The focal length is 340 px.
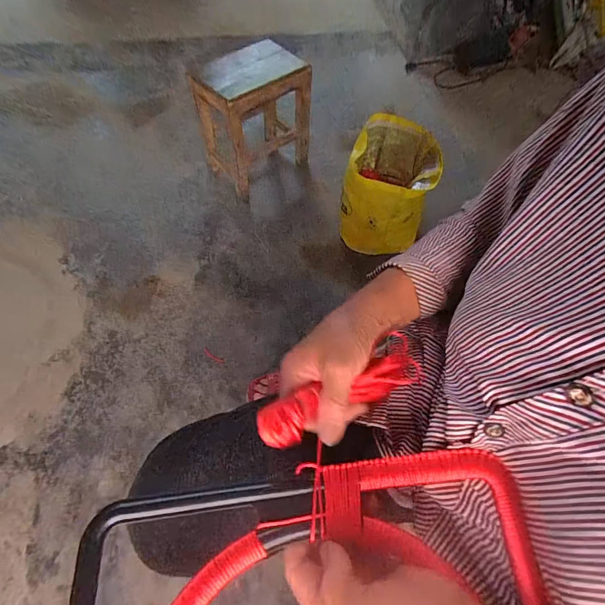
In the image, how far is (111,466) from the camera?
67.1 cm

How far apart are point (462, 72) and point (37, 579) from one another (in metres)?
1.820

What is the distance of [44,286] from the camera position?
991mm

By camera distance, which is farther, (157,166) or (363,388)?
(157,166)

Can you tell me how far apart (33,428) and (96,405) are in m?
0.119

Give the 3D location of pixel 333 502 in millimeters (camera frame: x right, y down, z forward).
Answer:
(25, 157, 269)

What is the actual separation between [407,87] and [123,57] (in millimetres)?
1322

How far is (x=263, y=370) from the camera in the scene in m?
0.811

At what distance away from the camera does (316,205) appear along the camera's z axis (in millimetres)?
1132

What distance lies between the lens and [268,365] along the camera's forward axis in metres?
0.815

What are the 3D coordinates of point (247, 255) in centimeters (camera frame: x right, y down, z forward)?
(-15.6, -13.4, 97.4)

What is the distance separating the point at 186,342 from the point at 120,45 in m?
1.545

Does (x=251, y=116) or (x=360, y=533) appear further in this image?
(x=251, y=116)

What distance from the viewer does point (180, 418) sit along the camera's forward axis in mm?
738

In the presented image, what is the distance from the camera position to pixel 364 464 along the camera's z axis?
280 millimetres

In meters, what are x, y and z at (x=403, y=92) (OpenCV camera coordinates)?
(0.376, -0.786, 1.279)

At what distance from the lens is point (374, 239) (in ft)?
2.959

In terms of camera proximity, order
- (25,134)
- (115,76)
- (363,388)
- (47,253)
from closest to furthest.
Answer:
(363,388)
(47,253)
(25,134)
(115,76)

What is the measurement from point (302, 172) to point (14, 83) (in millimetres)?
1241

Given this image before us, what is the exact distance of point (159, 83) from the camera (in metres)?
1.696

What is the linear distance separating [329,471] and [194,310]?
645 mm

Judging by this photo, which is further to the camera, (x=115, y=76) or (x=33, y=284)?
(x=115, y=76)

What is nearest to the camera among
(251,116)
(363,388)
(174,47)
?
(363,388)
